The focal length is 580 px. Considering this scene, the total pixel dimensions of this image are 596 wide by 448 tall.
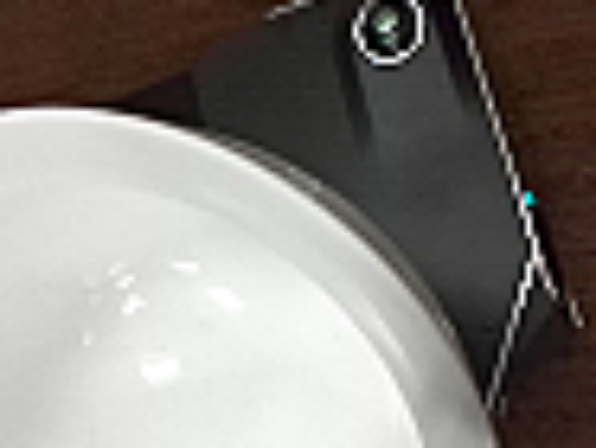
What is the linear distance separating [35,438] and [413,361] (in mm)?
112

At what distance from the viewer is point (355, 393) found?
15.5 cm

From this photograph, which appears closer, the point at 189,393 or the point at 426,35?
the point at 189,393

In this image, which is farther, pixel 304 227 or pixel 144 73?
pixel 144 73

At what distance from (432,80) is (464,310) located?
0.176m

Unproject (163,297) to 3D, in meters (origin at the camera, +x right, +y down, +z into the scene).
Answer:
(-0.038, 0.021, 0.169)

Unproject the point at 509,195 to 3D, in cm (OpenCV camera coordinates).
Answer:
(15.7, -2.1, 41.6)

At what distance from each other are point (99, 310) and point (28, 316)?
0.019 metres

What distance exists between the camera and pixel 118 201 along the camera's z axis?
0.157m

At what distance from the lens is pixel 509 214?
415 millimetres

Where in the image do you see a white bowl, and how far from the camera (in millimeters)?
(144,336), 171 millimeters

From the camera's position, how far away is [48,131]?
5.71 inches

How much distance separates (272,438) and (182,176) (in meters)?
0.077

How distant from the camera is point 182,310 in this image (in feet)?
0.552

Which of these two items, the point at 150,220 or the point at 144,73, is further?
the point at 144,73

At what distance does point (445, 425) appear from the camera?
0.136 meters

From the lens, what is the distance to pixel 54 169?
5.94 inches

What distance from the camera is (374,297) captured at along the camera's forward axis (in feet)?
0.442
